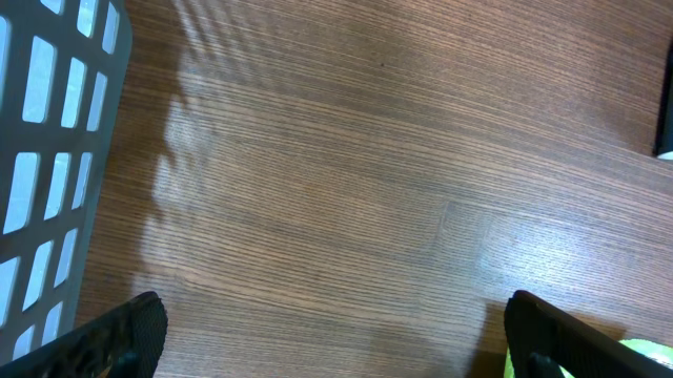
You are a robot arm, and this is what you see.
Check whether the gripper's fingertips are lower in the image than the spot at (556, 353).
No.
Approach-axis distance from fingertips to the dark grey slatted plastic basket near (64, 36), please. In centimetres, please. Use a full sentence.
The along-axis distance from the fingertips to the dark grey slatted plastic basket works out to 7.8 cm.
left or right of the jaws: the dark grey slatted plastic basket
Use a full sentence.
Aligning the TCP with the dark grey slatted plastic basket requires a shift to the left.
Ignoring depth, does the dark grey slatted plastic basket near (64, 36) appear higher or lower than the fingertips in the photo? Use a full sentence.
The dark grey slatted plastic basket near (64, 36) is higher in the photo.
